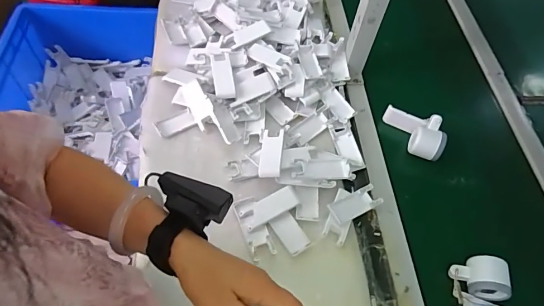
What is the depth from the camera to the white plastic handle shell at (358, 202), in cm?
64.5
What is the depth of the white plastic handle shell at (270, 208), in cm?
63.3
